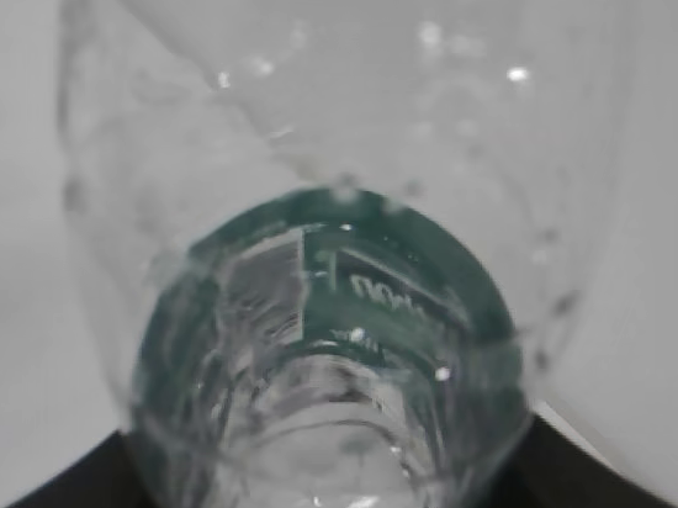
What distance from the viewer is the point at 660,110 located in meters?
0.378

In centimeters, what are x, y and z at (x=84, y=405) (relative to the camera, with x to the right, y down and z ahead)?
(-14.5, 8.6, 34.7)

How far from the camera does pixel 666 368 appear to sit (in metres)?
0.436

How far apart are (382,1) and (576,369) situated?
0.310 meters

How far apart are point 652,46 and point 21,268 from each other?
41.5cm

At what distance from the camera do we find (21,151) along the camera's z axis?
45.5 cm

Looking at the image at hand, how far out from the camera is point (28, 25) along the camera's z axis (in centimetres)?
49.0

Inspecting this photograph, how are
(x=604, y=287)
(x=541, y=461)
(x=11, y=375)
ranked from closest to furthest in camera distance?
(x=541, y=461) → (x=11, y=375) → (x=604, y=287)

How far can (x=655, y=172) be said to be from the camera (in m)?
0.392

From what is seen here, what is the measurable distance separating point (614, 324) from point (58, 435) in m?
0.374

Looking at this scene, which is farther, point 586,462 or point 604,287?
point 604,287

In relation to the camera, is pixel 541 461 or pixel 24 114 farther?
pixel 24 114

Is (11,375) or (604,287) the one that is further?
(604,287)

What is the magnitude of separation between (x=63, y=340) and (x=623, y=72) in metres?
0.382

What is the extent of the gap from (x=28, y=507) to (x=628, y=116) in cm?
40.4

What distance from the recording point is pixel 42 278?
1.284ft

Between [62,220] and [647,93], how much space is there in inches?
15.65

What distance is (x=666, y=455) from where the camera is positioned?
18.13 inches

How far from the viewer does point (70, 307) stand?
38.6 cm

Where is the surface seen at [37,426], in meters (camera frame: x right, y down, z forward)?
(-0.163, 0.093, 0.328)

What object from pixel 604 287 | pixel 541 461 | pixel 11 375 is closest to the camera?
pixel 541 461

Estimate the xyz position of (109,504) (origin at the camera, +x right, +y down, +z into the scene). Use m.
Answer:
(-0.026, 0.028, 0.069)

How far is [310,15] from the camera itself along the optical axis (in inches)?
15.68
